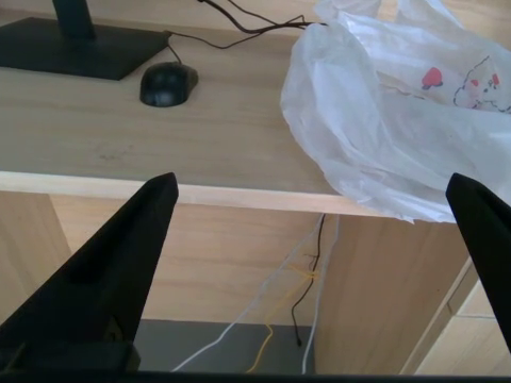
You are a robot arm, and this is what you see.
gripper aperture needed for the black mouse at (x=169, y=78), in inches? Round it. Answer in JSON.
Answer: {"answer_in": 2}
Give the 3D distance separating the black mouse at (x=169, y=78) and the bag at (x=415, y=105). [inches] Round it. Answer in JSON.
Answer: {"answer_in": 10}
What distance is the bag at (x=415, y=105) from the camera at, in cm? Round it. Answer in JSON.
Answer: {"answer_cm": 21}
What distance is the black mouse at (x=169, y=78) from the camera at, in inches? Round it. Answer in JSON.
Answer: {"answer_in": 14}
